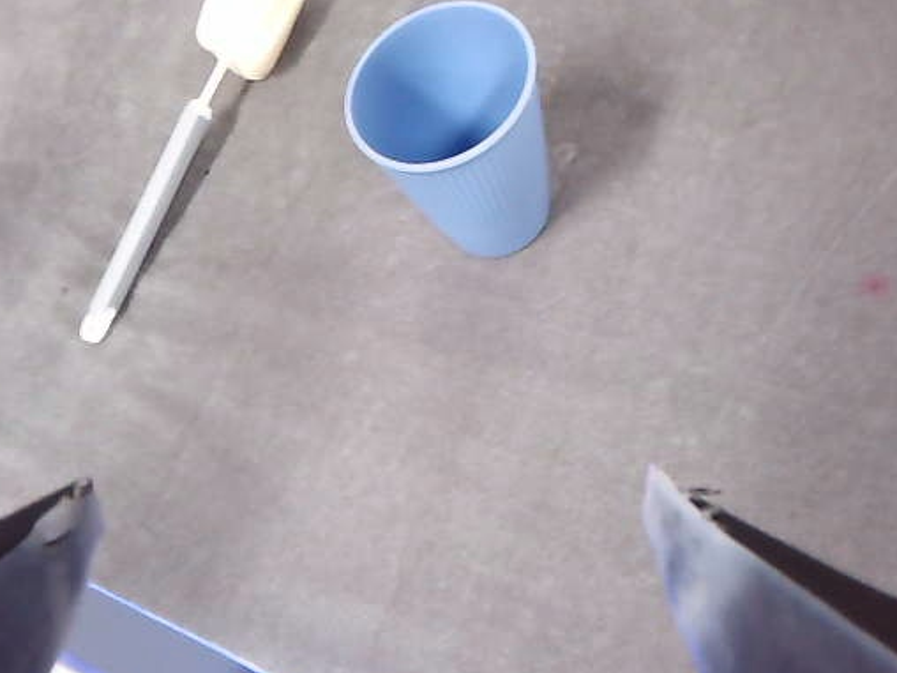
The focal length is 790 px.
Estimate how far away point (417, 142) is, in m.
0.398
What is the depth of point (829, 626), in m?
0.078
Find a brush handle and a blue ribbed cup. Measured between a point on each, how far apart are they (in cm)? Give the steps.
Brush handle: at (193, 124), depth: about 50.3 cm
Blue ribbed cup: at (444, 101), depth: about 39.0 cm
Difference in the image plane: about 15.0 cm
Depth difference = 50.3 - 39.0 = 11.3 cm
Total distance = sqrt(difference in the image plane^2 + depth difference^2) = sqrt(15.0^2 + 11.3^2) = 18.8 cm
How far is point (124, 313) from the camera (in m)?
0.493
